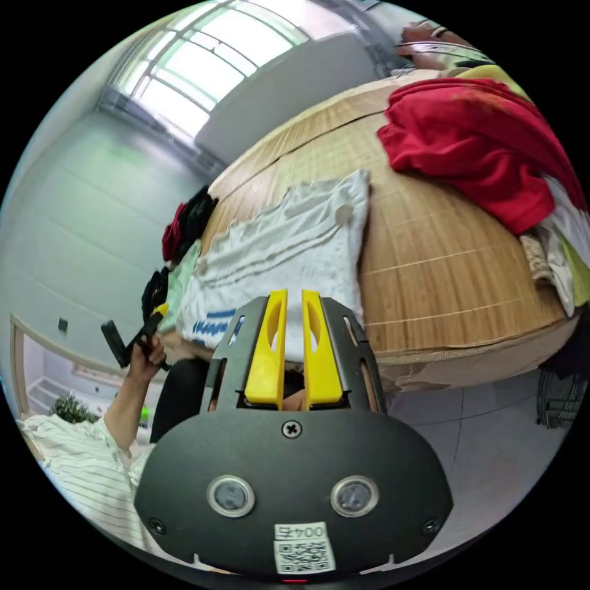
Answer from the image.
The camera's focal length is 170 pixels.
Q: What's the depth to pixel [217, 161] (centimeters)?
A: About 215.0 centimeters.
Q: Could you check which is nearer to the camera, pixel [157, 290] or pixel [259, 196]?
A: Pixel [259, 196].
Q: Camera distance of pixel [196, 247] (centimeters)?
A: About 84.5 centimeters.
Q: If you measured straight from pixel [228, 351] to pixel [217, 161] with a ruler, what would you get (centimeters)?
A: About 330.4 centimeters.
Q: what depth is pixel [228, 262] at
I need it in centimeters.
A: About 55.8 centimeters.
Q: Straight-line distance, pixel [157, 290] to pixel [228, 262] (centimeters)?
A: About 75.4 centimeters.
